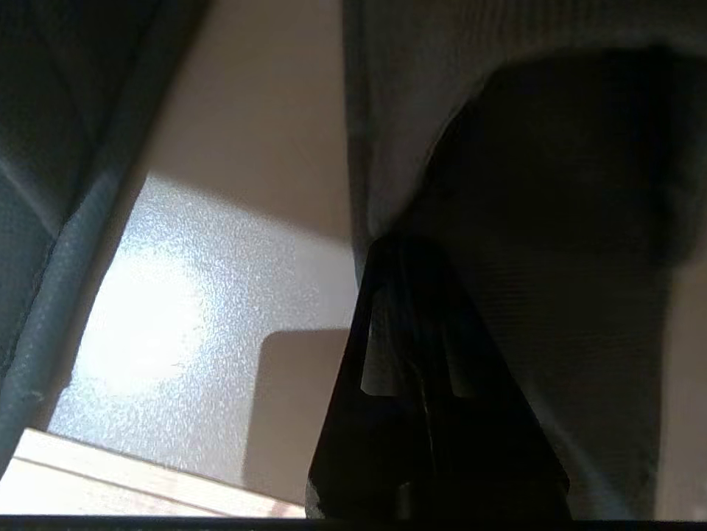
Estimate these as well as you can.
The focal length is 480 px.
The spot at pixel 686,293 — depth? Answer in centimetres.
14.9 centimeters
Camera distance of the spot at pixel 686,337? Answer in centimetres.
14.7 centimeters
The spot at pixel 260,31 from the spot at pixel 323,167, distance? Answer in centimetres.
3.9 centimeters
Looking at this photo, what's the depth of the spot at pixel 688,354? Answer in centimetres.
14.5 centimeters
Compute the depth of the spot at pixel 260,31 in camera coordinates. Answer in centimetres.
12.6 centimeters
